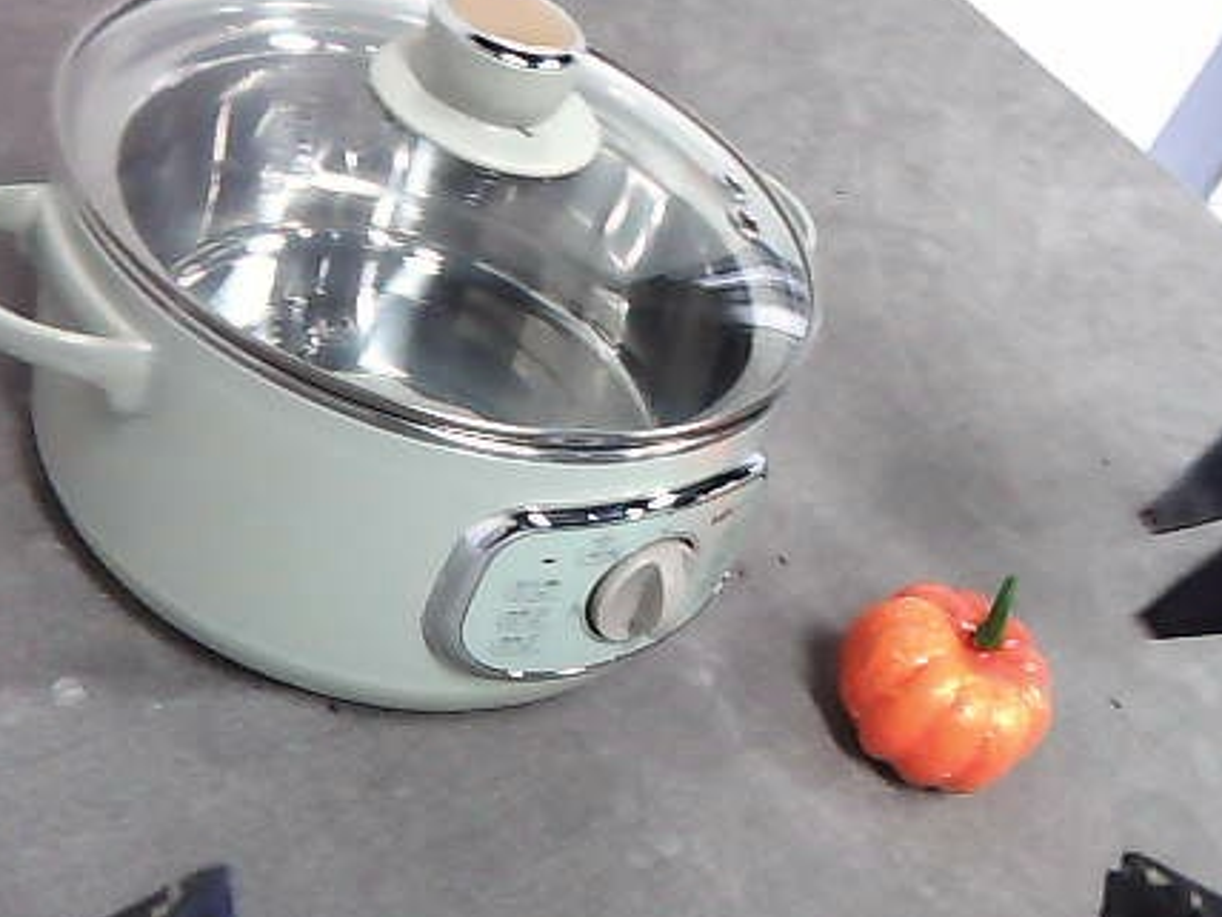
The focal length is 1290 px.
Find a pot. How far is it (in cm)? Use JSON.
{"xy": [301, 447], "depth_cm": 34.5}
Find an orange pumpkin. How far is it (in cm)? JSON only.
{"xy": [943, 675], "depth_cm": 48.3}
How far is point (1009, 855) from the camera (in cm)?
50.4
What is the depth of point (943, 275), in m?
0.79
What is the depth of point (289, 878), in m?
0.39
